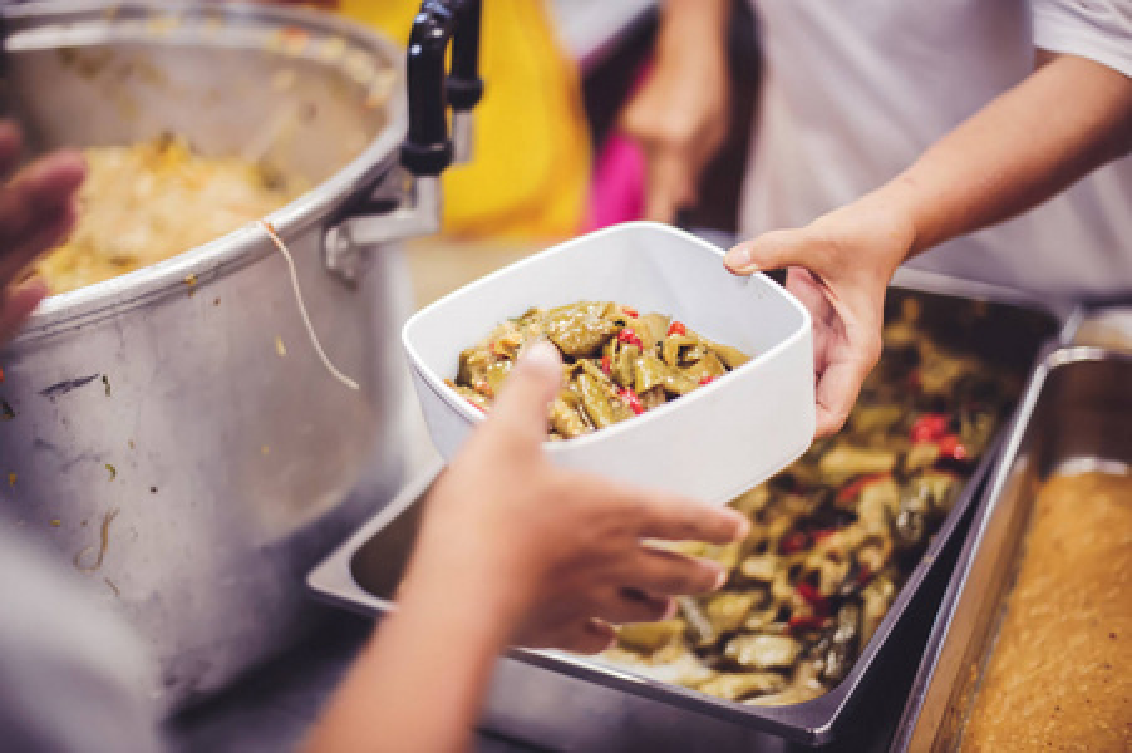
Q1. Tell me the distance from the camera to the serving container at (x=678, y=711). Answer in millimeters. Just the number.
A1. 674

